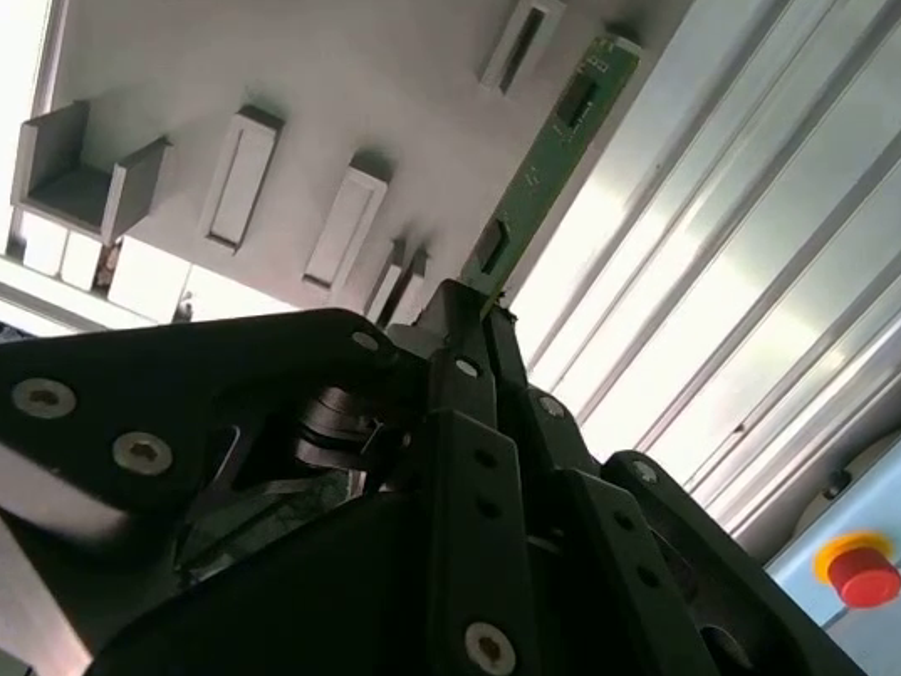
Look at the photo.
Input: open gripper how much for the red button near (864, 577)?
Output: It measures about 27 mm.
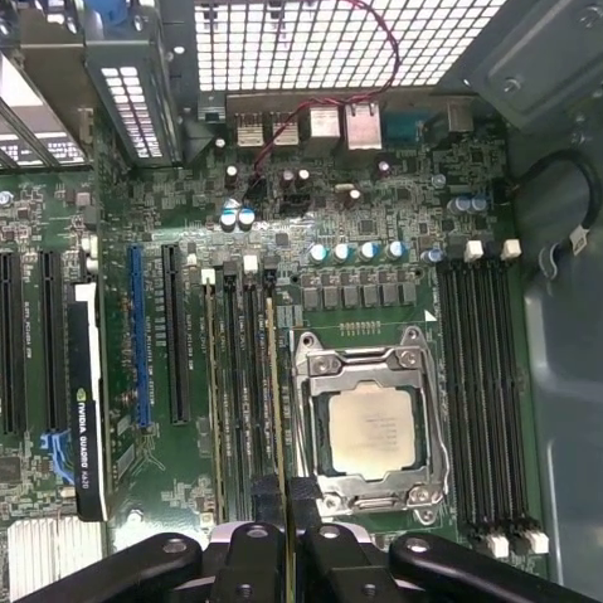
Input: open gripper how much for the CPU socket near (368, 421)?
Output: It measures about 76 mm.
